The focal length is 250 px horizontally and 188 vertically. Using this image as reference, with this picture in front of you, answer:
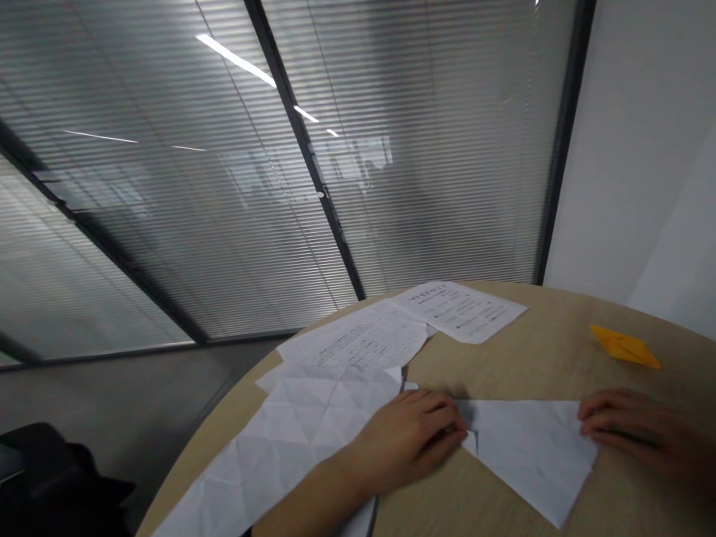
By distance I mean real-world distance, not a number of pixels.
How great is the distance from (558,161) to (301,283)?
1.584m

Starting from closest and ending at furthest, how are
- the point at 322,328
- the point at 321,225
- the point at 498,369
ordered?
1. the point at 498,369
2. the point at 322,328
3. the point at 321,225

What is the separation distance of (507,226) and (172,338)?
2353 millimetres

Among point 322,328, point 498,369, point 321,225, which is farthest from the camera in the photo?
point 321,225

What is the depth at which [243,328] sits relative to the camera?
1.851 metres

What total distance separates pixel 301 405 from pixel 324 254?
122.1cm

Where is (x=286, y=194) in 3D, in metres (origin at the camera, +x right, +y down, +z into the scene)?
(-0.311, -0.445, 1.243)

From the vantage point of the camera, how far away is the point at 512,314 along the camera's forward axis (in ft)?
1.643

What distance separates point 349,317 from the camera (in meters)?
0.639

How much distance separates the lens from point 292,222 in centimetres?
136.8

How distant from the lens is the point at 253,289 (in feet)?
5.498

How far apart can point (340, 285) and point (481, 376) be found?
128.3 centimetres

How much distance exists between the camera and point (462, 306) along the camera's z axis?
577mm

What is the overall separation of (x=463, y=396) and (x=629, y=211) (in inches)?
38.94

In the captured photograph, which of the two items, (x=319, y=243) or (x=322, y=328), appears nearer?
(x=322, y=328)

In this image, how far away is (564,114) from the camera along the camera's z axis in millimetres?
902

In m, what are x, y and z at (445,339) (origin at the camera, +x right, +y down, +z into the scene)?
(0.174, 0.190, 0.472)

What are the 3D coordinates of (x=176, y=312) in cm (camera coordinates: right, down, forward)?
(-108.3, 36.4, 179.8)

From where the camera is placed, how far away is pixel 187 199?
1337 mm

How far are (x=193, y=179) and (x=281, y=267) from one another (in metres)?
0.640

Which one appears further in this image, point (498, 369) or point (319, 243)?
point (319, 243)

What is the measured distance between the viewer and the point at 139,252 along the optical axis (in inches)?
62.53
